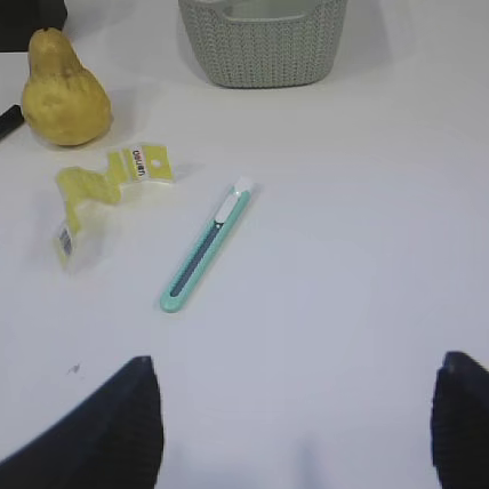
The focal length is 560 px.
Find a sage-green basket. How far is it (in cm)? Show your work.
Pixel: (249, 42)
Edge pixels: (191, 43), (337, 43)
Span in the image = 337 - 191 = 146 px
Actual span ≈ 12.8 cm
Depth = focal length × actual span / span in the image = 560 × 12.8 / 146 = 49.1 cm
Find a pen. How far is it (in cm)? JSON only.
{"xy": [8, 120], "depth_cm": 48.5}
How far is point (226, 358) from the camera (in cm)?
35.9
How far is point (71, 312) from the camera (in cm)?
38.0
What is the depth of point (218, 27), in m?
0.469
